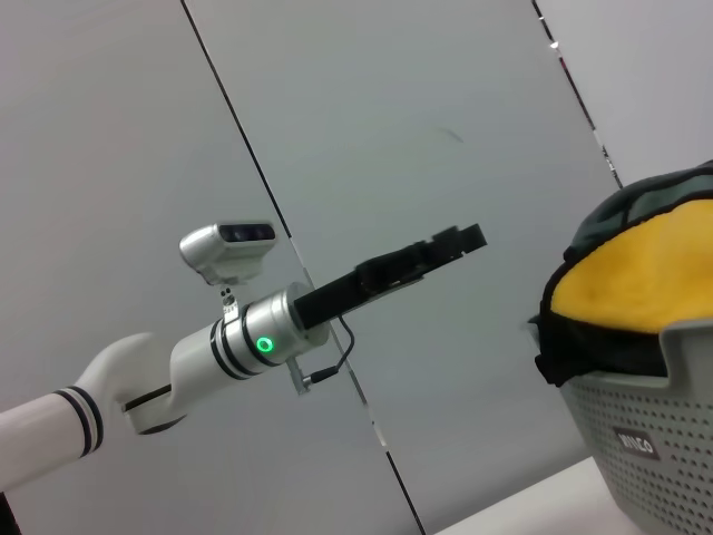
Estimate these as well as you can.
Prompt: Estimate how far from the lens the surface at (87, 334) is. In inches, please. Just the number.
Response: 28.9

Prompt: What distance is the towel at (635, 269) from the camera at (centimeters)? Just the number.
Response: 48.5

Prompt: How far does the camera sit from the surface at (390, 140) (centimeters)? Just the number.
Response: 82.0

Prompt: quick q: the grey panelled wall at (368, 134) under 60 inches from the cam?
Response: yes

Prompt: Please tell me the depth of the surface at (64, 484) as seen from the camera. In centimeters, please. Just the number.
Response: 72.4

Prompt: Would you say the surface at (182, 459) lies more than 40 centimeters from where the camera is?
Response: yes

